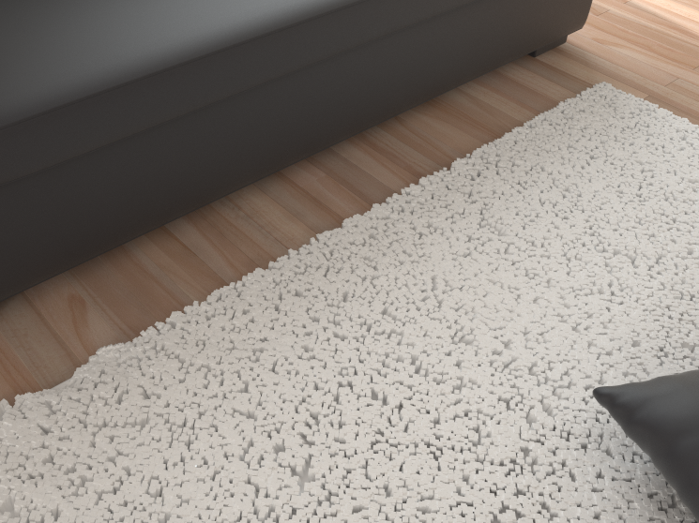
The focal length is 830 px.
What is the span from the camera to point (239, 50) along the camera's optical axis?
164 cm

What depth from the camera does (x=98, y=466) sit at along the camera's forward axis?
4.57ft

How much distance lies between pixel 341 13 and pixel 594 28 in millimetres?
1340

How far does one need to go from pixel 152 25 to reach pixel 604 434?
1.16 metres

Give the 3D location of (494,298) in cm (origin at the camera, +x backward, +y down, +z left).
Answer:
(-175, 8, -30)

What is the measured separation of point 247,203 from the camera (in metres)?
1.98

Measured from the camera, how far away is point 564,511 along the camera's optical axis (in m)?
1.39

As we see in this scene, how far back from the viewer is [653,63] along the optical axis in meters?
2.62

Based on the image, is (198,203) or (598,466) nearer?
(598,466)

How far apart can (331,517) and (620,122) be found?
4.74 ft

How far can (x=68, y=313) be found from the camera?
1683mm

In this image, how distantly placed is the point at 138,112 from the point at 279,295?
1.54 ft

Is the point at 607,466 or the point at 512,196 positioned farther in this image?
the point at 512,196

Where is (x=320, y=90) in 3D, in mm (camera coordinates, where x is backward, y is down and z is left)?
(-1920, -404, 69)

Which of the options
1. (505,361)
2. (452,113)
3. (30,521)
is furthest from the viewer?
(452,113)

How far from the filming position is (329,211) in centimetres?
197

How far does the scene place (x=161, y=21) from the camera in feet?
5.39

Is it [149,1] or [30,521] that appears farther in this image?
[149,1]

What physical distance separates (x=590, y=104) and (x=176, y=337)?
4.57 feet

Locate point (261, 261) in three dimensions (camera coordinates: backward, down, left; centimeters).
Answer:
(-183, 0, 20)

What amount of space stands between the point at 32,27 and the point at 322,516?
1072mm

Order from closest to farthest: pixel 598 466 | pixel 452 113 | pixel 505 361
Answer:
pixel 598 466 < pixel 505 361 < pixel 452 113

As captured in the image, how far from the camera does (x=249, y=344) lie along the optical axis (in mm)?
1612
